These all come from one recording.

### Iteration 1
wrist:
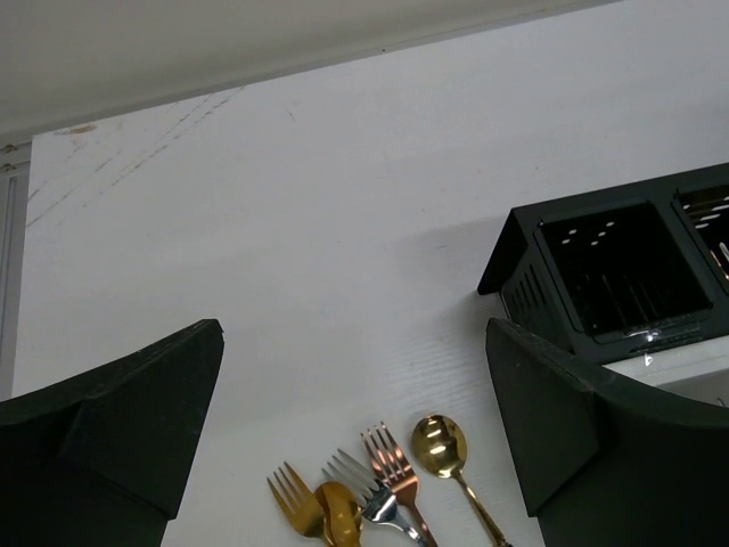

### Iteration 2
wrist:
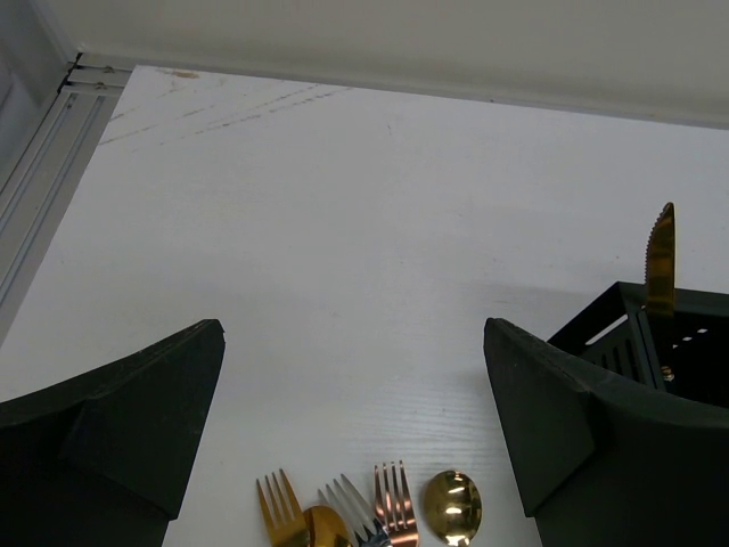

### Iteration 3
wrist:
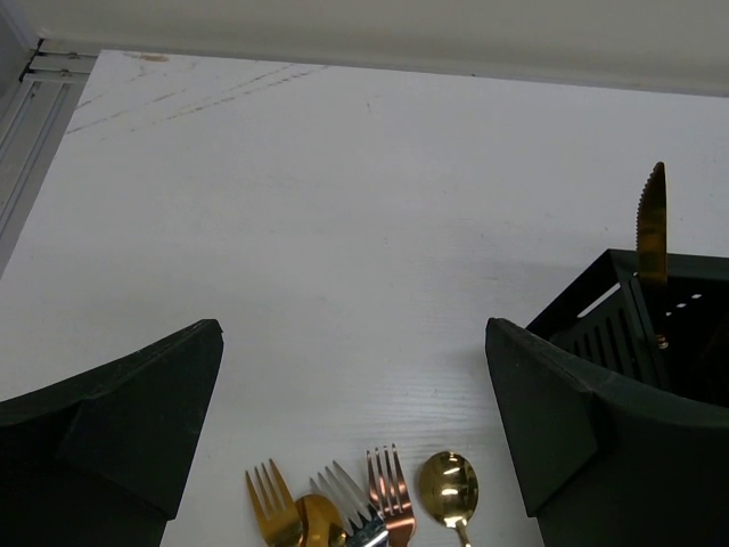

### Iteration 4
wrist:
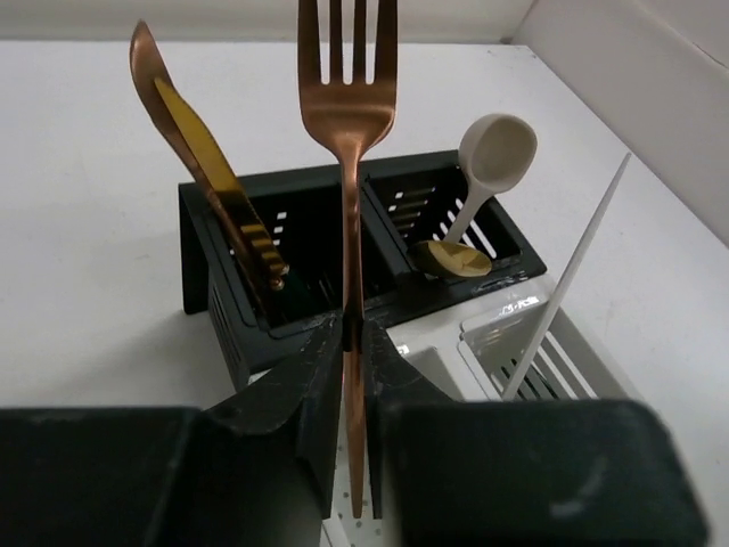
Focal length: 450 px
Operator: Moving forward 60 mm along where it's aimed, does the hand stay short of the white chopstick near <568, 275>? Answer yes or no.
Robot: yes
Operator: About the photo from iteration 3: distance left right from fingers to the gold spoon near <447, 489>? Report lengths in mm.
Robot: right: 56 mm
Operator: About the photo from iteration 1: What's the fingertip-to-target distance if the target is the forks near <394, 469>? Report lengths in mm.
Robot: 219 mm
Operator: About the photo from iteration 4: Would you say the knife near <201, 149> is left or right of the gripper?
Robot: left
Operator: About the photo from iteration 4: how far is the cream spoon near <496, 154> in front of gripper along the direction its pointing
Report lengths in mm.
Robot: 148 mm
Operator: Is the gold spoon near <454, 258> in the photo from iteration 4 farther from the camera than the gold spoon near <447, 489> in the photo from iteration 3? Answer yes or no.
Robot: no
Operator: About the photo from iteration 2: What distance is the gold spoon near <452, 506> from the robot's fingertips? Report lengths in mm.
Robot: 200 mm
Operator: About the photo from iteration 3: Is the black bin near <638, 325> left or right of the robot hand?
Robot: right
